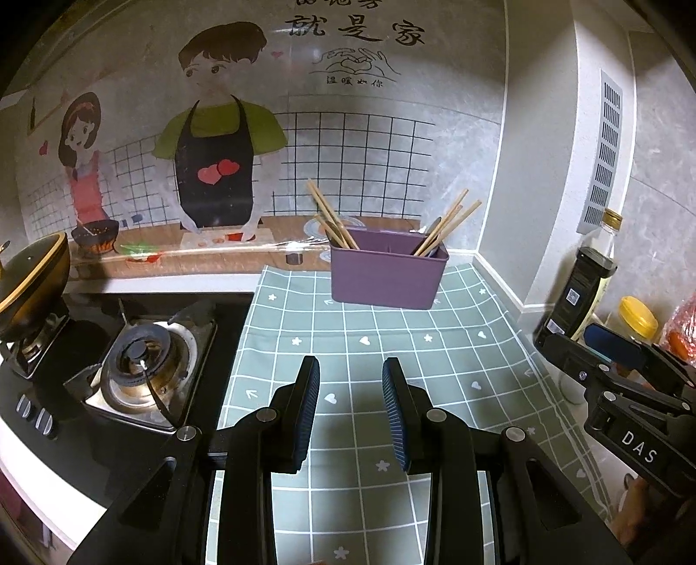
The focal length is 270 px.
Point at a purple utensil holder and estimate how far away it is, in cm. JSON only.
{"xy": [380, 273], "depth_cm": 42.0}
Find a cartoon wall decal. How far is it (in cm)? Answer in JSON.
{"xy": [213, 142], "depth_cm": 37.4}
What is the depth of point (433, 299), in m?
0.445
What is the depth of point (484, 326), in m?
0.418
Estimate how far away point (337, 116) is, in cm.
37.5
